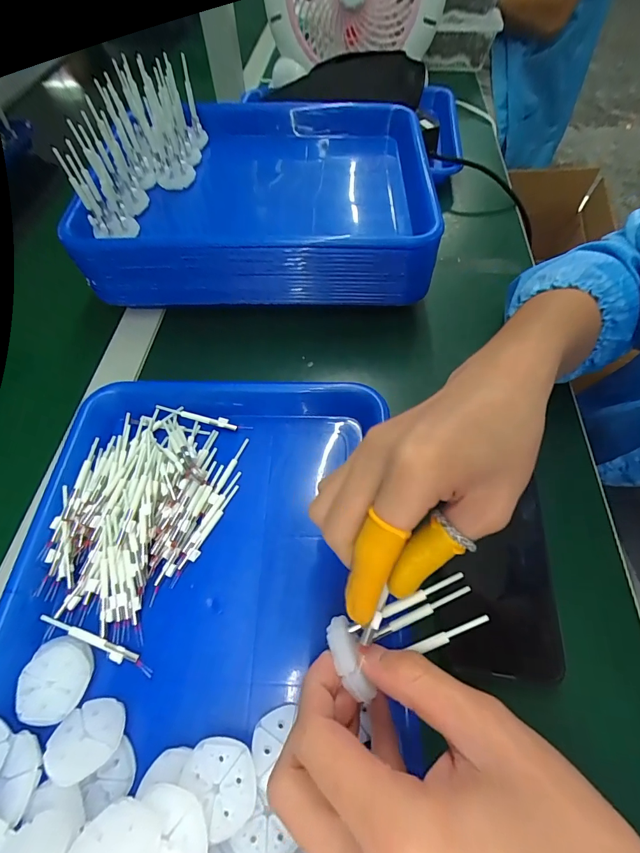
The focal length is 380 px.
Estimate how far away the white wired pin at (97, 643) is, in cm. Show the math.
Edges: (40, 617), (151, 670)
Physical span ≈ 7.7 cm
Span in the image = √((151 - 40)² + (670 - 617)²) = 123 px
Depth = focal length × physical span / span in the image = 380 × 7.7 / 123 = 23.8 cm
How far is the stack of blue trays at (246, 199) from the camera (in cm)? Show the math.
Edges: (59, 222), (443, 217)
Physical span ≈ 40.8 cm
Span in the image = √((443 - 59)² + (222 - 217)²) = 384 px
Depth = focal length × physical span / span in the image = 380 × 40.8 / 384 = 40.4 cm
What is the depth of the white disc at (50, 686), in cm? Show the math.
Edges: (54, 638), (54, 725)
Physical span ≈ 5.1 cm
Span in the image = 725 - 638 = 87 px
Depth = focal length × physical span / span in the image = 380 × 5.1 / 87 = 22.3 cm
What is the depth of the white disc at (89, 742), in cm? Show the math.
Edges: (48, 778), (122, 704)
Physical span ≈ 5.7 cm
Span in the image = √((122 - 48)² + (778 - 704)²) = 105 px
Depth = focal length × physical span / span in the image = 380 × 5.7 / 105 = 20.6 cm
